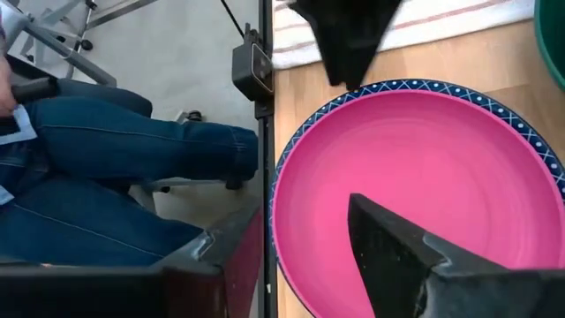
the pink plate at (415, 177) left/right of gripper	Right.
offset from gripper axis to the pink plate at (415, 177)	Right 9.8 centimeters, down 4.1 centimeters.
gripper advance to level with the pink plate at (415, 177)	11.7 centimeters.
